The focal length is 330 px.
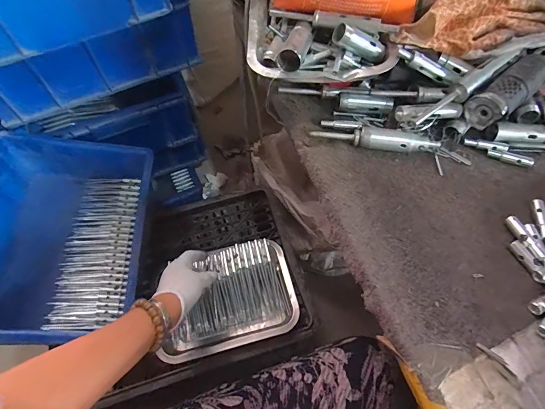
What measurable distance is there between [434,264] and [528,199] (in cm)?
14.7

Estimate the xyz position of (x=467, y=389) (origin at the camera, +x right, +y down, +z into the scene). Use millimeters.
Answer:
(162, 153, 274)

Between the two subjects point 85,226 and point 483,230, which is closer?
point 483,230

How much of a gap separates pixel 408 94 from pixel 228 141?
0.861 meters

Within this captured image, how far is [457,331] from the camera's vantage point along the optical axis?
298mm

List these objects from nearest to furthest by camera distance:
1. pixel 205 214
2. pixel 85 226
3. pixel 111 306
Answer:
pixel 111 306 → pixel 85 226 → pixel 205 214

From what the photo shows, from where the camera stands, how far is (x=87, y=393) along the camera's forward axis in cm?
35.1

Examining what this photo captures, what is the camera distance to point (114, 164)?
66.6 centimetres

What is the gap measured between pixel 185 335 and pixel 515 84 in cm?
61.9

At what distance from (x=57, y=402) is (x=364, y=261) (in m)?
0.325

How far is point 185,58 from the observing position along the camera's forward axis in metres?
0.703

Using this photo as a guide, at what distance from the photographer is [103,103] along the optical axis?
65.5 centimetres

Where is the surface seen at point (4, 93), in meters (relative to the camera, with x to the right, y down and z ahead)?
(-0.453, -0.187, 0.564)

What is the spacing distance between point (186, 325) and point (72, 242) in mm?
267

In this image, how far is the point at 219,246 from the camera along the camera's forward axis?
2.289ft

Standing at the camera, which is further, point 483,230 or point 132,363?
point 132,363

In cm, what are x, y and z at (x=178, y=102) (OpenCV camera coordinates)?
(-19.2, -20.8, 67.9)

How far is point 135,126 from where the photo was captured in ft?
2.230

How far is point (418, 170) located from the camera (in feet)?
1.294

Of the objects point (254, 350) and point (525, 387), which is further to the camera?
point (254, 350)

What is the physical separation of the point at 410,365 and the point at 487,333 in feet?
0.267

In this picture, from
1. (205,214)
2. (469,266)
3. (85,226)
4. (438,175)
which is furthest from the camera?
(205,214)

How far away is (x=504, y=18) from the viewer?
40.3 cm
